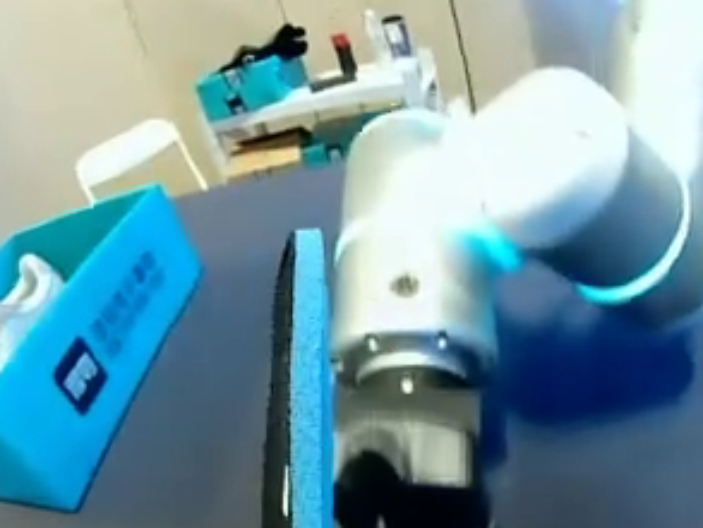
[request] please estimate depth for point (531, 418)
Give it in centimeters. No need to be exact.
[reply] Around 35 centimeters
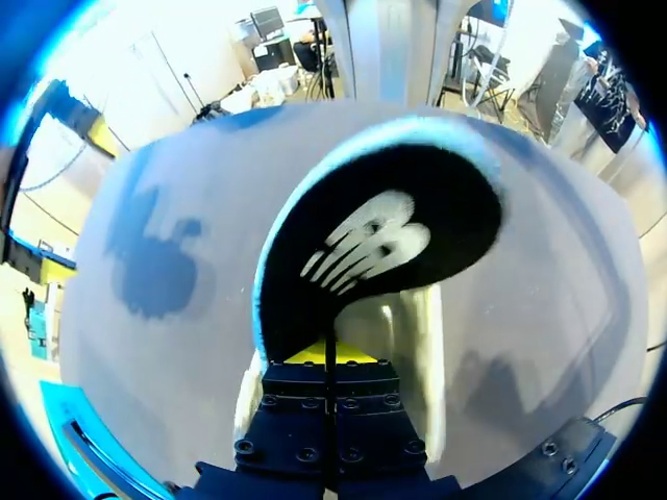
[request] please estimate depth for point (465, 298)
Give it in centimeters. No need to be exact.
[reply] Around 16 centimeters
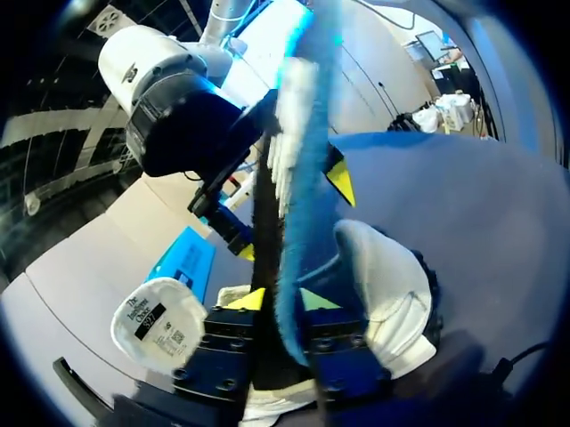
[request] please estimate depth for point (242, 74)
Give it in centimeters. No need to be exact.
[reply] Around 132 centimeters
